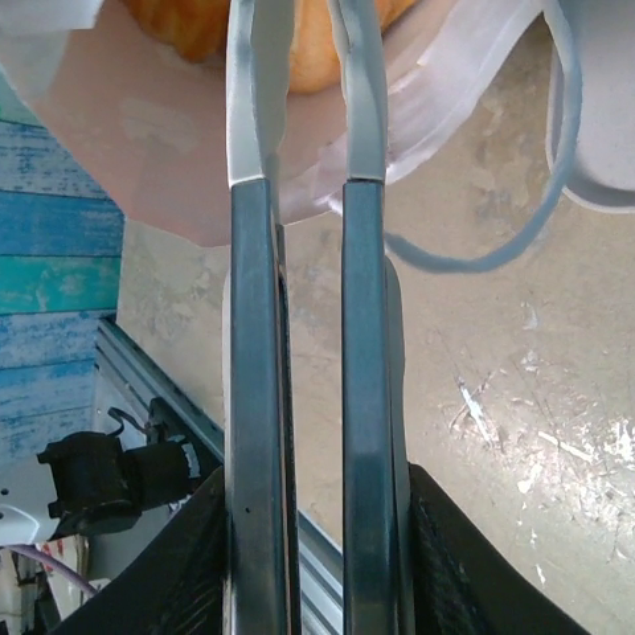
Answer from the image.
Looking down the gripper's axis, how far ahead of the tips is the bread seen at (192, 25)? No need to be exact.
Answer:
24cm.
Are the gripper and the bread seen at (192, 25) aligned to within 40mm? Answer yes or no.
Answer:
No.
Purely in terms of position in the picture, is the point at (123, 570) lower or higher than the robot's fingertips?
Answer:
Lower.
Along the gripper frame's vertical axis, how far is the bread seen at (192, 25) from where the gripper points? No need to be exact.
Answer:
Up 8cm.
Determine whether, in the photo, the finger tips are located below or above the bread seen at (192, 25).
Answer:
Below.
